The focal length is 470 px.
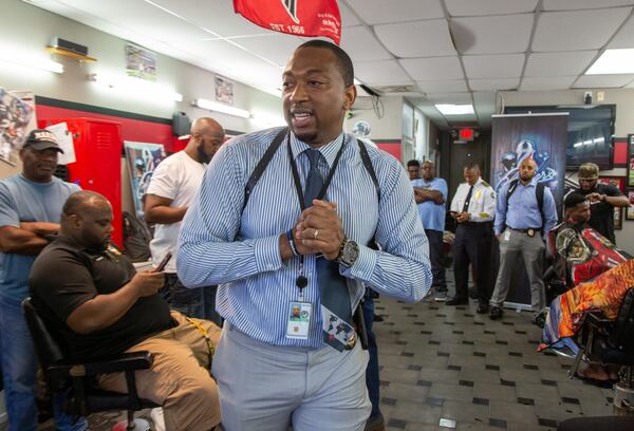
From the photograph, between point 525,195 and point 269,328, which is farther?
point 525,195

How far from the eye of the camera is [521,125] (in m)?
5.67

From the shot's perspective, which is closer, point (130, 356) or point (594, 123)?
point (130, 356)

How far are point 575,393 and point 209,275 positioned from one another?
10.7 feet

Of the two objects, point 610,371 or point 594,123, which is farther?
point 594,123

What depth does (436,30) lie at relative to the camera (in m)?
4.38

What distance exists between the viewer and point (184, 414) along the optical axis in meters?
2.02

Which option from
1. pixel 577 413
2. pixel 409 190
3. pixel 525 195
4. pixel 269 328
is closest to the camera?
pixel 269 328

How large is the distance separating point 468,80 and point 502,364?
177 inches

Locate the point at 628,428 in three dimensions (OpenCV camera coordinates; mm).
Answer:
(1008, 690, 1507)

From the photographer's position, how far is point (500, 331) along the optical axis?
4715 millimetres

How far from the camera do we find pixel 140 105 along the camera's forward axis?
468 cm

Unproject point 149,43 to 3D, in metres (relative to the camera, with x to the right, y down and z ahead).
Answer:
(-1.66, -1.70, 4.61)

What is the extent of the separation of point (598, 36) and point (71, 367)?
513cm

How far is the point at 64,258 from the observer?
2.05 m

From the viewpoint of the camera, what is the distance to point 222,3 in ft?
11.7

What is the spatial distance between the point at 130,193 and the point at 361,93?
15.3 feet

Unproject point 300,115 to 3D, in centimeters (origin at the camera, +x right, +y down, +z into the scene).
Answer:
(-4, -26, 121)

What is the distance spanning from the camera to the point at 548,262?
5.87m

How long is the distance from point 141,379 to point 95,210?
2.68 feet

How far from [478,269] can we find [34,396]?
4.38 meters

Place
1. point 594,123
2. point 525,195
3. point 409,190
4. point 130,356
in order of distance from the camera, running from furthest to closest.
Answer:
point 594,123 > point 525,195 > point 130,356 > point 409,190

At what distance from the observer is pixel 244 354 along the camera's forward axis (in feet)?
3.84
